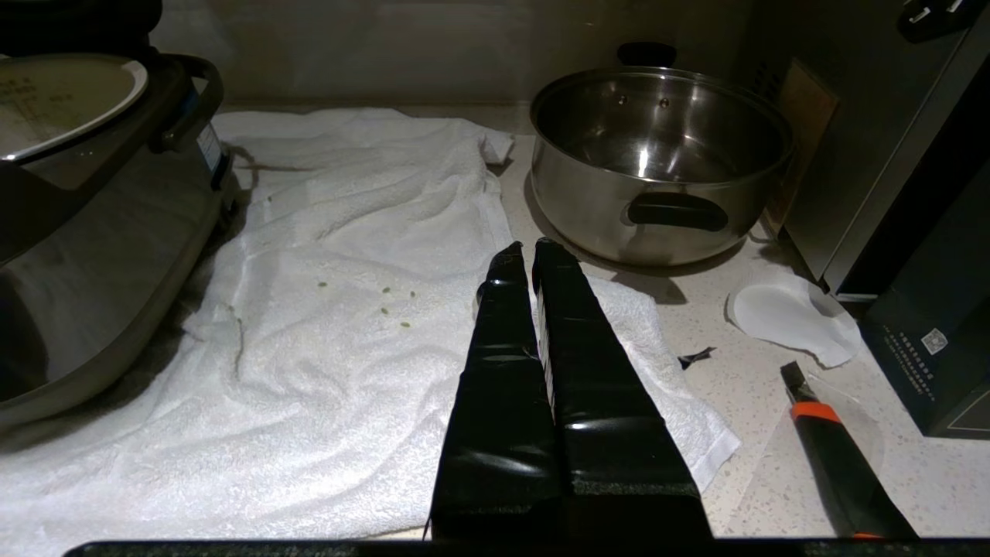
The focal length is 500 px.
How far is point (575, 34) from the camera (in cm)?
63.5
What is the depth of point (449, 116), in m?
0.69
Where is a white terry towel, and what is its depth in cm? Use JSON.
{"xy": [263, 435], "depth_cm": 35.6}
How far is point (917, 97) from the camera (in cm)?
35.1
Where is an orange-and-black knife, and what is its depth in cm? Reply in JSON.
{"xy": [864, 515], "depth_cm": 31.7}
